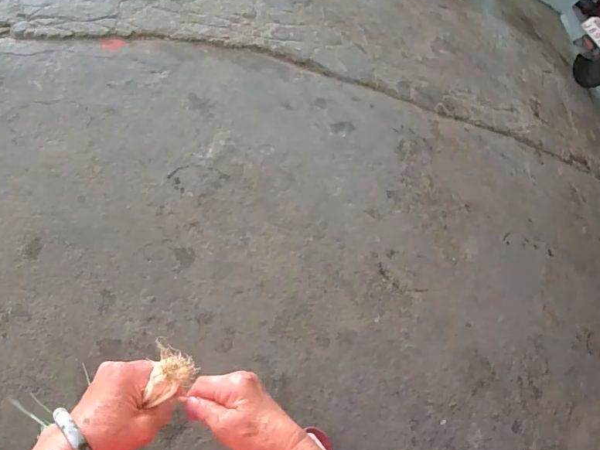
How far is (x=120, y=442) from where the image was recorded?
347 mm

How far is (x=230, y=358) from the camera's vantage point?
2.885ft

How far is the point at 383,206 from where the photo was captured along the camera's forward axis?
1188mm

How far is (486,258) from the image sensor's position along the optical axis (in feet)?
4.194

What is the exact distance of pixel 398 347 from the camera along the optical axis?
104.3 centimetres

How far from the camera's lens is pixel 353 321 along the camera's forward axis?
3.372 ft

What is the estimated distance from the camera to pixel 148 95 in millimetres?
1028

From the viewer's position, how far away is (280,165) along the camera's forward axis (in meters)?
1.097

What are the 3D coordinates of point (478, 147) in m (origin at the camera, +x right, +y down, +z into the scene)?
(0.577, -0.265, 1.464)

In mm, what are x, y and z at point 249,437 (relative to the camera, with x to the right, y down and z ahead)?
(-42, 184, 384)

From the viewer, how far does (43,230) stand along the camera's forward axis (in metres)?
0.822

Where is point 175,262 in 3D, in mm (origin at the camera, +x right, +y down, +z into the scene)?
(-243, 70, 909)
